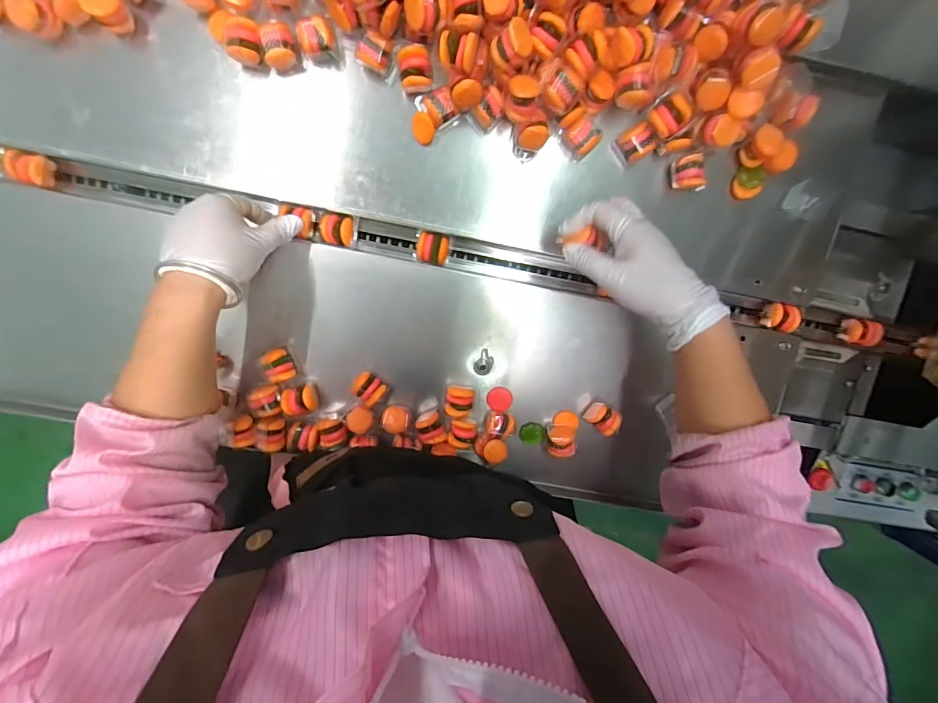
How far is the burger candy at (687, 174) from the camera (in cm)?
43.3
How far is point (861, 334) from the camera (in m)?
0.488
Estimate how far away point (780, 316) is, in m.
0.478
